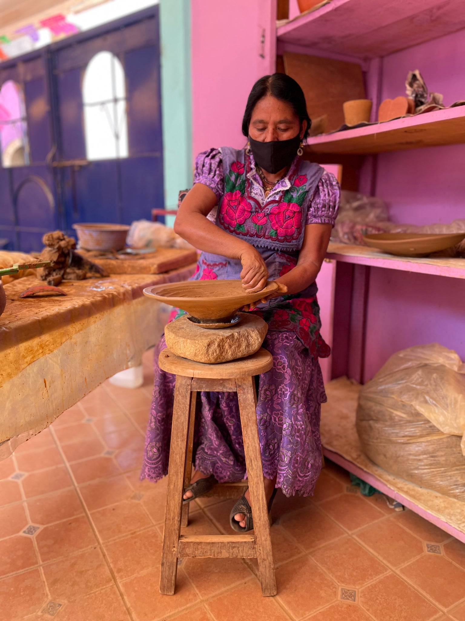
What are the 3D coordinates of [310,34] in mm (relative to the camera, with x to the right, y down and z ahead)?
(371, -1318, 2172)

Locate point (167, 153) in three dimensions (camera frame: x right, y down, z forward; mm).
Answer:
(-667, -1600, 4648)

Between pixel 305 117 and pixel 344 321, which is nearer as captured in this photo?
pixel 305 117

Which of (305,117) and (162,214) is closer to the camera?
(305,117)

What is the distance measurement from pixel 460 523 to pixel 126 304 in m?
1.58

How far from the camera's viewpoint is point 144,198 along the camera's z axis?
5.09 metres

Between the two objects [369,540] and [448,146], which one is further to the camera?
[448,146]

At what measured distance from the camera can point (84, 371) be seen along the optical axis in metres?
1.77

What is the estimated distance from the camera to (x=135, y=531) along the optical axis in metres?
1.85

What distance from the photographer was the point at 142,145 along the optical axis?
497 centimetres

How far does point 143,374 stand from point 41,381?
6.15 feet

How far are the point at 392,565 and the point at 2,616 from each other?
1.35m

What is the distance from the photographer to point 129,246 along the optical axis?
300 cm

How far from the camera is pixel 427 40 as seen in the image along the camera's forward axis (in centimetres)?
224

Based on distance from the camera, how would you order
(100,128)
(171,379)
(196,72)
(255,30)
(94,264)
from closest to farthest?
(171,379), (94,264), (255,30), (196,72), (100,128)

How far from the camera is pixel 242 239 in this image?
1.91 m

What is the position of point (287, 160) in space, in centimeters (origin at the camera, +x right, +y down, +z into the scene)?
(22, -60, 183)

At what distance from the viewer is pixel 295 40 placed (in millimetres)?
2242

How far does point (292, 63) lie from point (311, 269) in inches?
44.8

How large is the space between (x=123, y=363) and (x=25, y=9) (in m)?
6.51

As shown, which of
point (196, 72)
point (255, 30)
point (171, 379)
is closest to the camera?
point (171, 379)

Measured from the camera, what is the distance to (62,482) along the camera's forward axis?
7.14ft

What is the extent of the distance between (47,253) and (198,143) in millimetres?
1655
